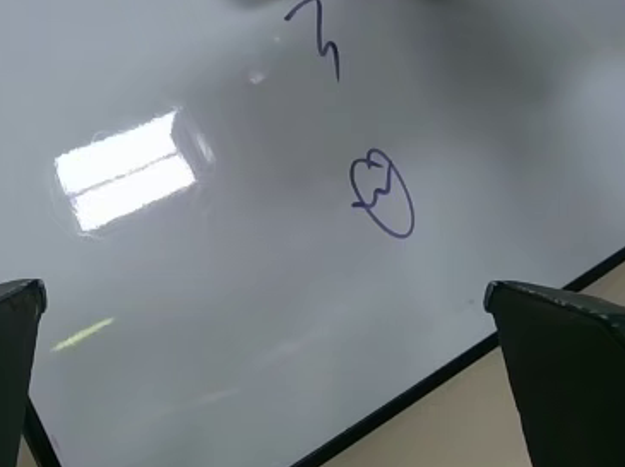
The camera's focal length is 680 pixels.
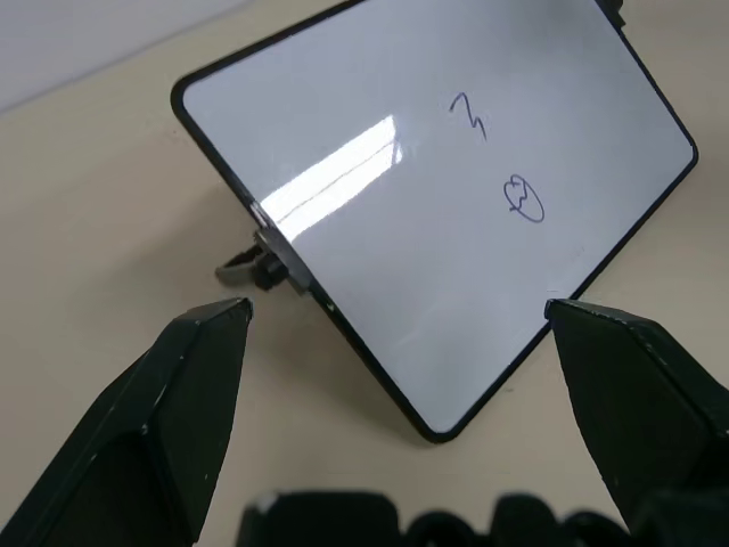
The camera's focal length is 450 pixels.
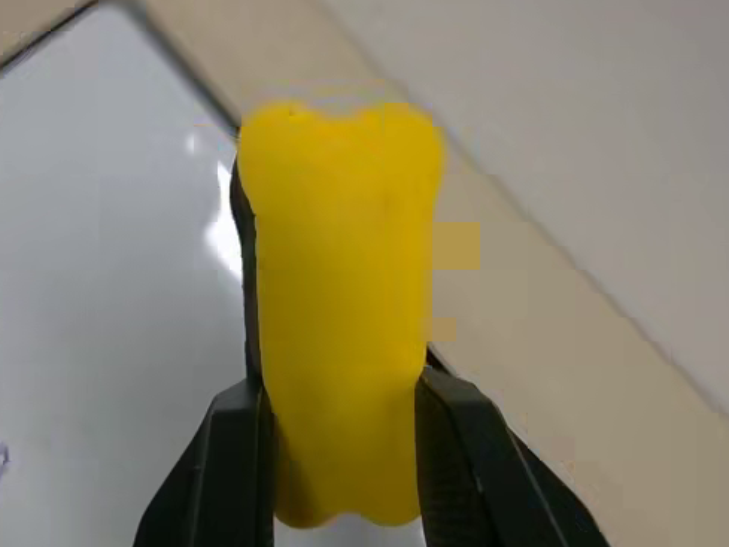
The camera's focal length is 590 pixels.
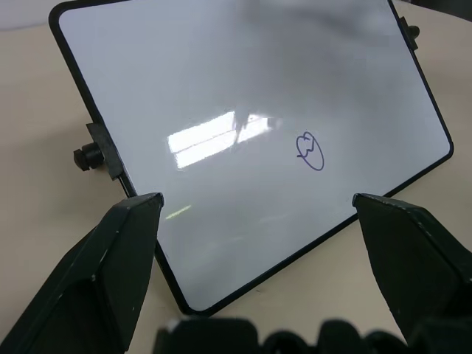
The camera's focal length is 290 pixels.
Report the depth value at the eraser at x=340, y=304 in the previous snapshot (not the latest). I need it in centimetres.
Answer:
9.0
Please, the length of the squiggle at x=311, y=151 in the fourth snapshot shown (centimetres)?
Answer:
2.9
